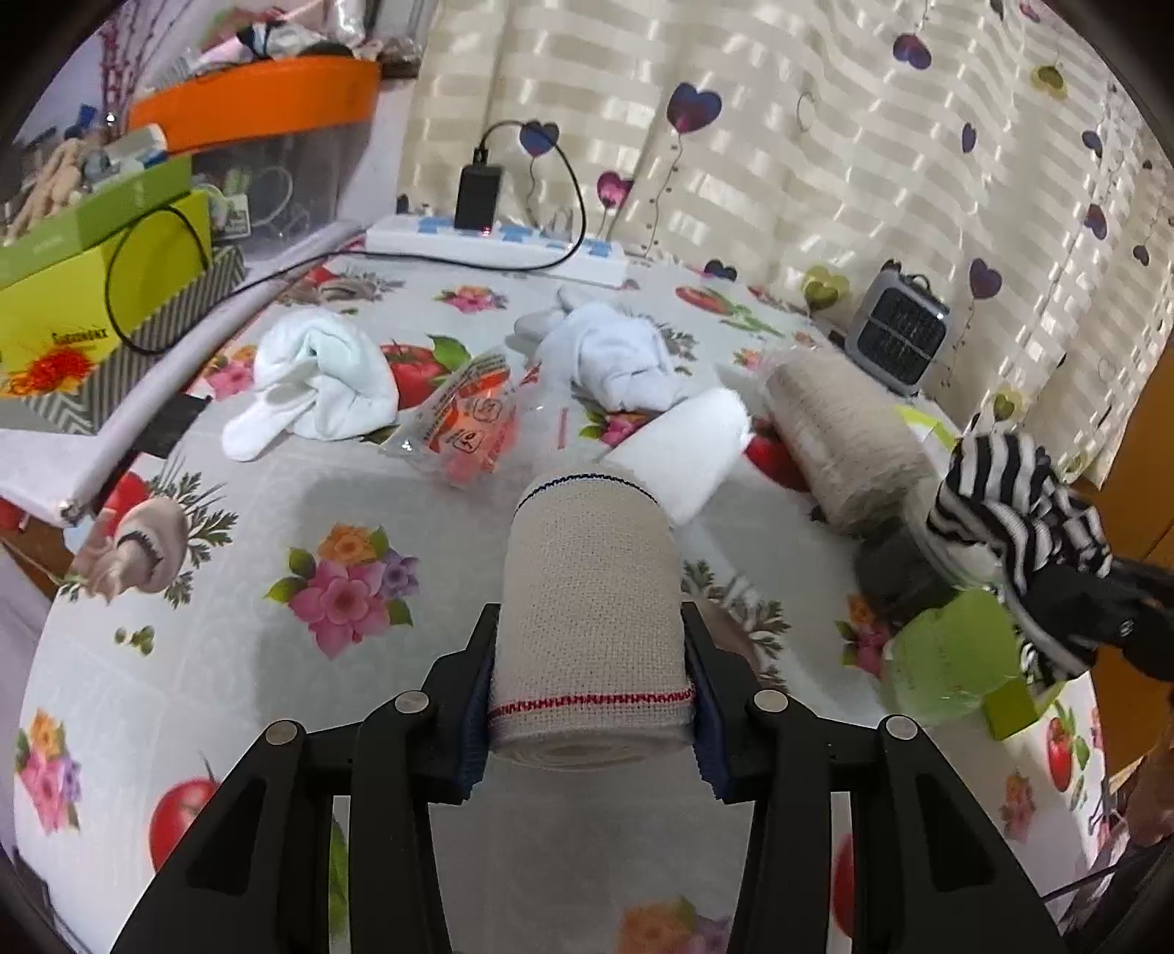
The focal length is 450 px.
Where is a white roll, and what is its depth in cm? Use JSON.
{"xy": [683, 456], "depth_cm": 22.2}
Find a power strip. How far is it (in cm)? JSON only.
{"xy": [500, 243], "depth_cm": 36.5}
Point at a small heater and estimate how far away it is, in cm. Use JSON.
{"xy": [899, 338], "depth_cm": 41.9}
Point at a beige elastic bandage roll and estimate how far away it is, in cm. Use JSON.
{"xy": [591, 624], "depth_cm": 8.7}
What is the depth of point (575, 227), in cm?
47.9
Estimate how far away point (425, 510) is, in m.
0.18
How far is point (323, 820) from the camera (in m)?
0.06
